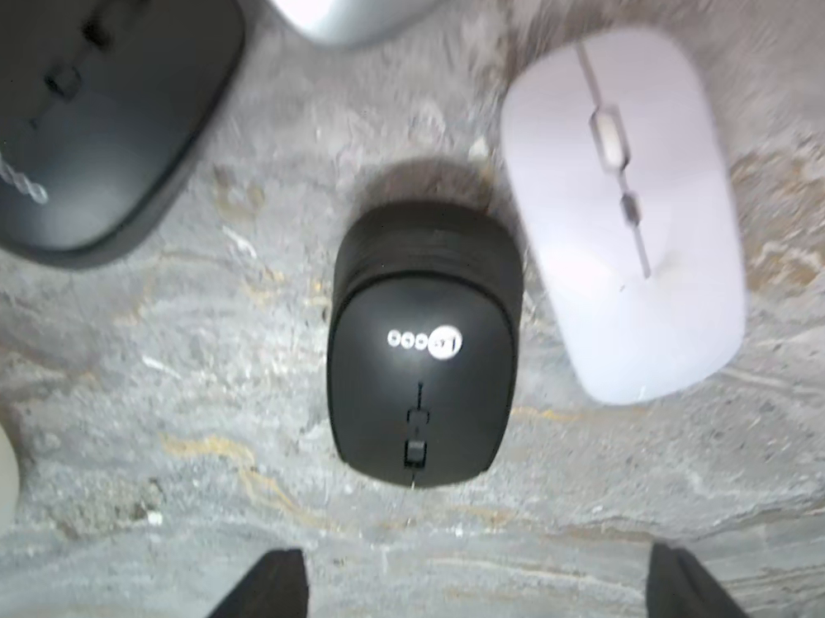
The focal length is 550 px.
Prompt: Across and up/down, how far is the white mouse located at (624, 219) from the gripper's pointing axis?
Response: To center the white mouse located at (624, 219) on the tool axis, the gripper moves 38 mm to the right and 29 mm up.

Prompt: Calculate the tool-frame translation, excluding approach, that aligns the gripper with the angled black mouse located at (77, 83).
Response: The sideways and vertical offset from the gripper's axis to the angled black mouse located at (77, 83) is 100 mm to the left and 64 mm up.

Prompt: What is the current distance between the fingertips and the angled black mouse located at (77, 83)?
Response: About 141 mm from the angled black mouse located at (77, 83).

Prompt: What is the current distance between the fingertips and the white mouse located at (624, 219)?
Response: About 93 mm from the white mouse located at (624, 219).

